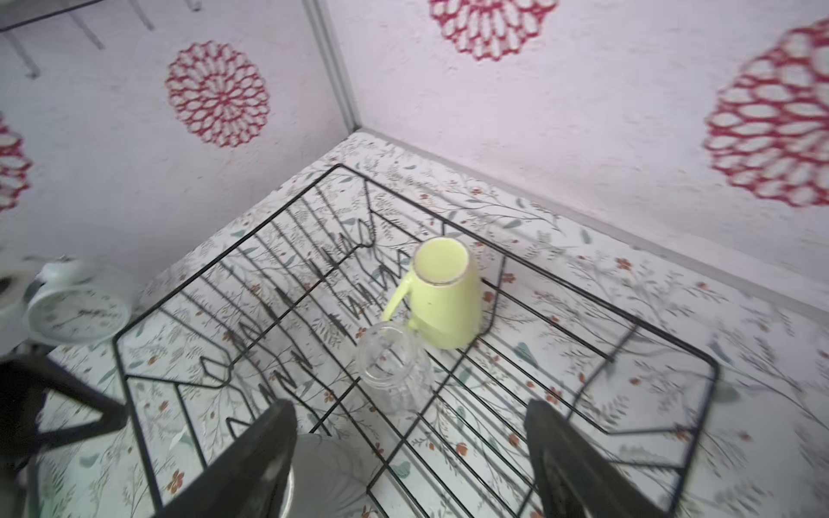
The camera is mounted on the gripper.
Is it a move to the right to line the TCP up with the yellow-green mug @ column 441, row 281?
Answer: Yep
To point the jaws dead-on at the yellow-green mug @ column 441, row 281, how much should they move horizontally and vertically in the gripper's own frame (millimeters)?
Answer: 26 millimeters to the right / 51 millimeters down
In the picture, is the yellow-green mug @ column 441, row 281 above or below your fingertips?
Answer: Above
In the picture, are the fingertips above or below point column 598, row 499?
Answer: Above
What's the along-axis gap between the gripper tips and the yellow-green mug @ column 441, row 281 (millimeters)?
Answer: 164 millimeters
